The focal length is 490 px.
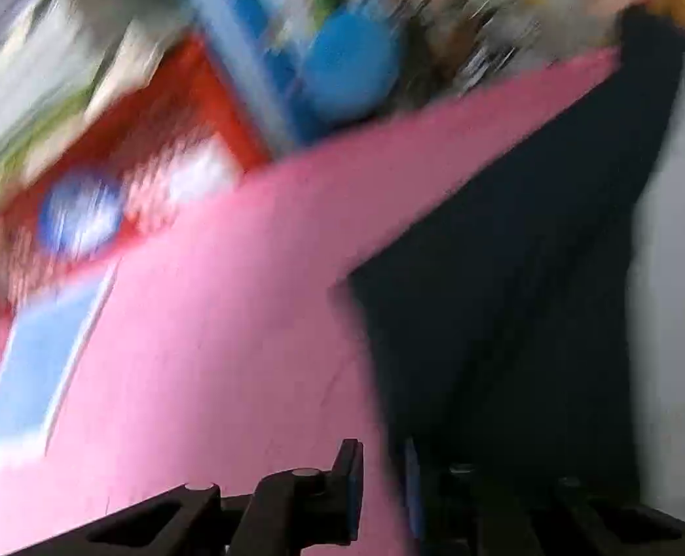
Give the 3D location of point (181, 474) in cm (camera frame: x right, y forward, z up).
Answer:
(-6.1, 16.5, -7.1)

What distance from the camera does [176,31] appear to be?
315 mm

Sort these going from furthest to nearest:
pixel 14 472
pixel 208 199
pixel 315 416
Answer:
pixel 208 199
pixel 14 472
pixel 315 416

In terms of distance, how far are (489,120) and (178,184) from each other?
24.3 cm

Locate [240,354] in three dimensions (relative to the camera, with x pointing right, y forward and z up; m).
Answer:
(-0.042, 0.197, -0.031)

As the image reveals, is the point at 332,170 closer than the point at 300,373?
No

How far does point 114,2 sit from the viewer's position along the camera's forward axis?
282 mm

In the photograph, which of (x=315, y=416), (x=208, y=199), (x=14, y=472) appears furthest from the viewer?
(x=208, y=199)

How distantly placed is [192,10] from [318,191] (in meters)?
0.187

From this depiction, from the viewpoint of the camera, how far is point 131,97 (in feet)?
1.115

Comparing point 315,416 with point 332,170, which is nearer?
point 315,416

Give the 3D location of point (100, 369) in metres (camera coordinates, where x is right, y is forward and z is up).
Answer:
(-0.134, 0.243, -0.046)

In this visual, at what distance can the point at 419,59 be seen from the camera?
1.123 ft

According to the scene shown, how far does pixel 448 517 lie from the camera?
85 mm

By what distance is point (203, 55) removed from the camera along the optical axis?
0.332m

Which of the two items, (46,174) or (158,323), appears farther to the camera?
(46,174)

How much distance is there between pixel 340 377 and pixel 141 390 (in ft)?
0.348

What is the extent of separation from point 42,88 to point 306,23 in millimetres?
194

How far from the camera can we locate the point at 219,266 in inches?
10.14

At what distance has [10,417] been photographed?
26.0 cm

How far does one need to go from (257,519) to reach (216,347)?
13.9cm

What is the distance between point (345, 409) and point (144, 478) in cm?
8.9

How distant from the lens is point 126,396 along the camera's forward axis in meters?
0.215
